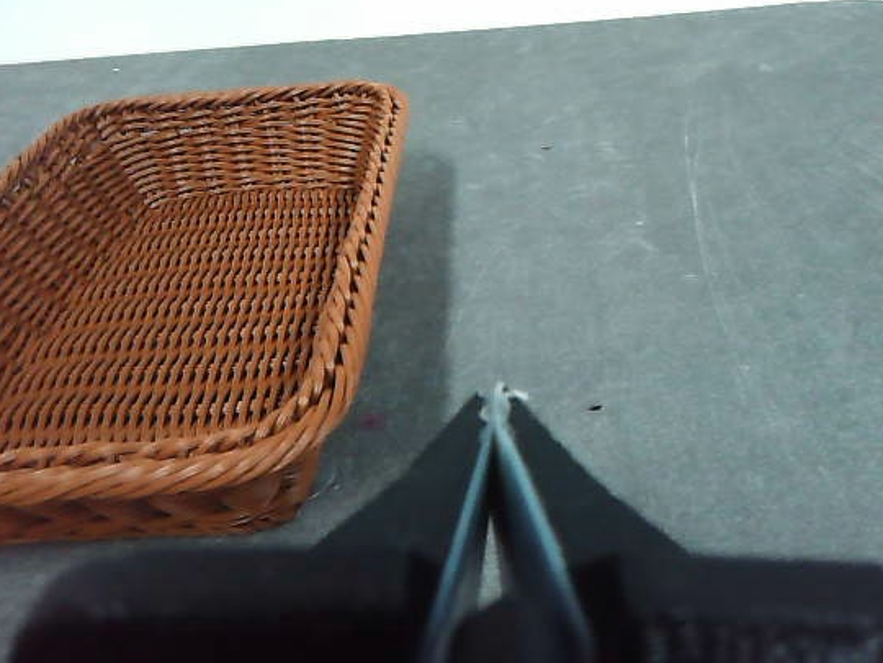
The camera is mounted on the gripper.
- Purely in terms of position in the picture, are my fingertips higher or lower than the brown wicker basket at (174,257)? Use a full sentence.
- In the picture, the fingertips appear lower than the brown wicker basket at (174,257).
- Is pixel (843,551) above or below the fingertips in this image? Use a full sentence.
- Pixel (843,551) appears below the fingertips in the image.
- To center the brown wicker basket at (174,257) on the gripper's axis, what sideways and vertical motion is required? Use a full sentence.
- It's 167 mm to the left and 60 mm down in the gripper's frame.
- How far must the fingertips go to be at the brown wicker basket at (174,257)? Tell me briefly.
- Estimated at 298 mm.
